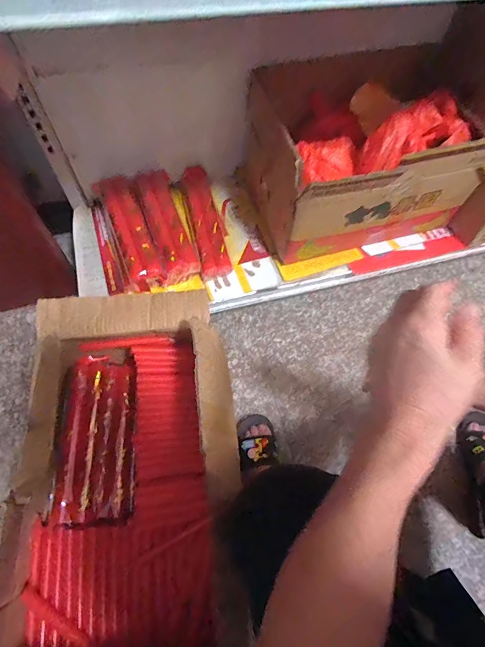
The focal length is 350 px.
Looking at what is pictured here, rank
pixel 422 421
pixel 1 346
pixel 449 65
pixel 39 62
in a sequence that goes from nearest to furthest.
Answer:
1. pixel 422 421
2. pixel 39 62
3. pixel 449 65
4. pixel 1 346

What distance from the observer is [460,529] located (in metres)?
0.718

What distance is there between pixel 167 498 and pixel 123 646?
218 millimetres

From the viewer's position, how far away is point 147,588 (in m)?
0.576

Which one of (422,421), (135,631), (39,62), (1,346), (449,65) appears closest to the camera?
(422,421)

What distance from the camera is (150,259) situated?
28.69 inches

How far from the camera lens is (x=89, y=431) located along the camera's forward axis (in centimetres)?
67.0

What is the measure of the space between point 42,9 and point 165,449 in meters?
0.583

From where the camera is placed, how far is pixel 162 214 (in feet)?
2.564

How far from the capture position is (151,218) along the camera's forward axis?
0.779m

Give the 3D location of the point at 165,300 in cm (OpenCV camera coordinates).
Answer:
(-13.8, -4.3, 63.9)

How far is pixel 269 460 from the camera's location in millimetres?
694

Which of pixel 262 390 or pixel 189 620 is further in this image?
pixel 262 390

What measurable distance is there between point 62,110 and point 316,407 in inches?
32.10

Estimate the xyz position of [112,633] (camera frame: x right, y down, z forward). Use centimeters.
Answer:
(-20.5, 48.5, 55.7)

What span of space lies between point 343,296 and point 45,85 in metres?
0.782

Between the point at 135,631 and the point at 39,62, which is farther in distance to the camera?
the point at 39,62

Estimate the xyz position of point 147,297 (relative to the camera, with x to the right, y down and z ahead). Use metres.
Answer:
(-0.171, -0.047, 0.638)

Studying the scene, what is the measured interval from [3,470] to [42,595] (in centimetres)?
26.5

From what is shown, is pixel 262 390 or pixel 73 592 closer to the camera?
pixel 73 592

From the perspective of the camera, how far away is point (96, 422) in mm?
683

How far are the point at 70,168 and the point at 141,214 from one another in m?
0.177

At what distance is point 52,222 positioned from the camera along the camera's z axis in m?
0.965
